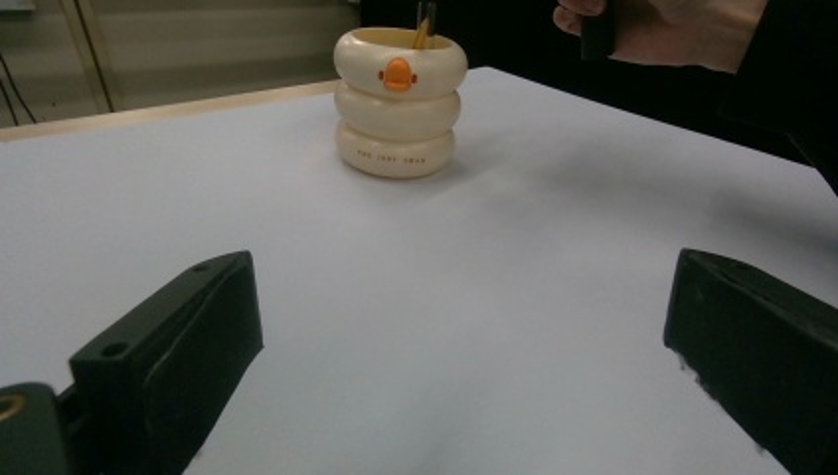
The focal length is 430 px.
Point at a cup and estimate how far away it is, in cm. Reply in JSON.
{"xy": [400, 105], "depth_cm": 31.2}
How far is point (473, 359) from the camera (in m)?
0.206
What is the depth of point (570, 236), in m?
0.304
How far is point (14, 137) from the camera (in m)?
0.387
